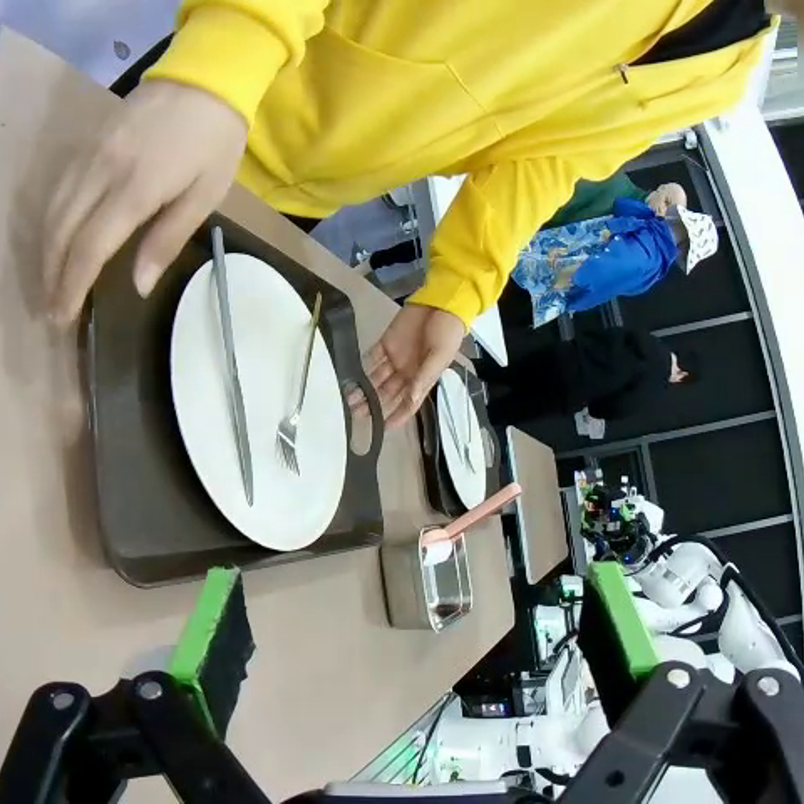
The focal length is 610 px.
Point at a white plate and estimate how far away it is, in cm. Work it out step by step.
Position in the image: (292, 511)
Opposite edges: (229, 303), (299, 548)
Apparent span = √((299 − 229)² + (548 − 303)²) = 255 px
Real span ≈ 22.2 cm
Distance = focal length × real span / apparent span = 610 × 22.2 / 255 = 53.1 cm
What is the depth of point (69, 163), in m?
0.35
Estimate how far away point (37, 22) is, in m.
1.19
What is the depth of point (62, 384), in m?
0.33
